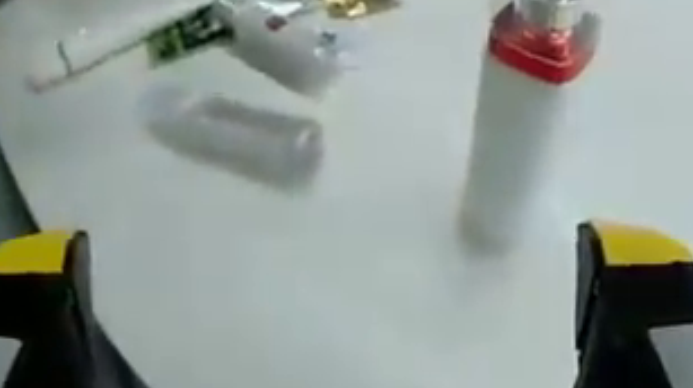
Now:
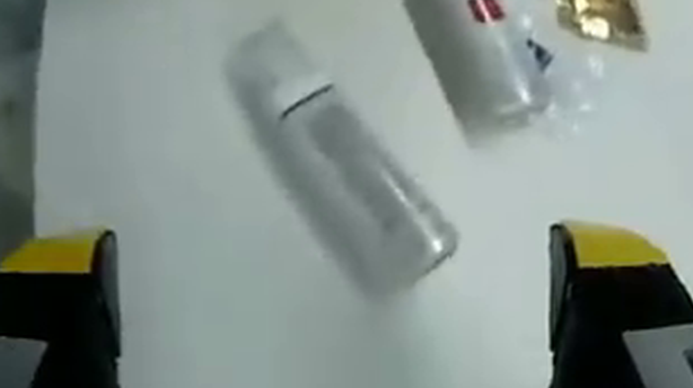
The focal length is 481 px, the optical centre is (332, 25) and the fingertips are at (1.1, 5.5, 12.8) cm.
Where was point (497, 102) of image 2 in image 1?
[312, 70]
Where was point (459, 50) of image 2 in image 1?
[276, 57]
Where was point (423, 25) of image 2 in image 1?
[248, 59]
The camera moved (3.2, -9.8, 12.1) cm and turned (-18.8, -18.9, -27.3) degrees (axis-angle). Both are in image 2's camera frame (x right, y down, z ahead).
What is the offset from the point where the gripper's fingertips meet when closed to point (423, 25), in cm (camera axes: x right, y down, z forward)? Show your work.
In image 1: (248, 59)
Lens distortion: small
With the camera's turn undone = (248, 59) rotated by (18.8, 18.9, 27.3) degrees = (436, -103)
Parallax in y = -103 - 25 = -128 px
Pixels from centre = -103 - 25 = -128 px
Depth = (focal length * move down - pixels from centre * move ahead) / parallax = (481 * (-9.8) - (-128) * 12.1) / (-128) = (-4713.8 - (-1548.8)) / (-128) = -3165 / (-128) = 24.7 cm
Right of the camera = (x - centre x) * depth / focal length = (423 - 332) * 24.7 / 481 = 4.7 cm
Down from the camera = (y - centre y) * depth / focal length = (25 - 25) * 24.7 / 481 = 0.0 cm
Offset = (right, down, depth) - fingertips = (4.7, 0.0, 24.7) - (1.1, 5.5, 12.8) = (3.6, -5.5, 11.9) cm
Between the fingers? no
